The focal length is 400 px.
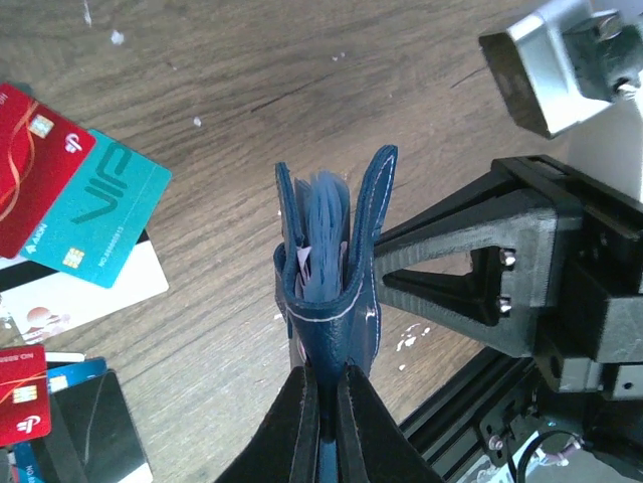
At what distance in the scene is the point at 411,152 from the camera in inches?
13.59

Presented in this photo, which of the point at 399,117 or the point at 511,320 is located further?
the point at 399,117

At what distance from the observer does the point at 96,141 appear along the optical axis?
9.43 inches

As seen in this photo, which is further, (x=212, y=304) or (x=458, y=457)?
(x=458, y=457)

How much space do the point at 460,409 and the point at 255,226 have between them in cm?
28.1

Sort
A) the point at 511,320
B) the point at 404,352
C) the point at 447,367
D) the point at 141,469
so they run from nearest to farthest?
the point at 511,320, the point at 141,469, the point at 404,352, the point at 447,367

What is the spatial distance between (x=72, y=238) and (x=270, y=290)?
0.133 metres

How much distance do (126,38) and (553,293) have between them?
0.899 ft

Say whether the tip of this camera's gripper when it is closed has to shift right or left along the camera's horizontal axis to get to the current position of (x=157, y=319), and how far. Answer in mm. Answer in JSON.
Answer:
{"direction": "left", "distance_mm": 114}

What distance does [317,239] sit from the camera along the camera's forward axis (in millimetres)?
97

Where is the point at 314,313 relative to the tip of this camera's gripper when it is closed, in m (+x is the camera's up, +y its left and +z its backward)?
(0.021, 0.003, 0.018)

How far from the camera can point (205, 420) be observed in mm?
284

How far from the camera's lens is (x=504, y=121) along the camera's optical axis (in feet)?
1.285

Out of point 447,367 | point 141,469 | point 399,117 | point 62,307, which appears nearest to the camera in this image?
point 62,307

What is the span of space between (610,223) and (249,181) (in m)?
0.220

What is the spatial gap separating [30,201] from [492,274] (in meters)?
0.252

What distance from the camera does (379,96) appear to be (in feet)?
1.070

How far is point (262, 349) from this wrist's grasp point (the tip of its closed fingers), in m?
0.215

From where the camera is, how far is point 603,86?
11.8 cm

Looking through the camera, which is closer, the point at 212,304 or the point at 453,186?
the point at 212,304

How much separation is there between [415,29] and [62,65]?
0.269 meters

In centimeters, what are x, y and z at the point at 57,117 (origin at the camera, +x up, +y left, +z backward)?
(7.5, 15.8, -22.9)

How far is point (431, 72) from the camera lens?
1.141 feet

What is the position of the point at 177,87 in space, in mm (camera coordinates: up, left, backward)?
(104, 98, -258)

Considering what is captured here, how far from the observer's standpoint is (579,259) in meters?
0.136

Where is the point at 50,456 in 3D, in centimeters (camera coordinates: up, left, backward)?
(-13.0, 16.9, -23.9)

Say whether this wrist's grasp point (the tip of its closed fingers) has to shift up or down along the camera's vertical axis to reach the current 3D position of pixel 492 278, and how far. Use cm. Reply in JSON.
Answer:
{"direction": "up", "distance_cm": 2.1}
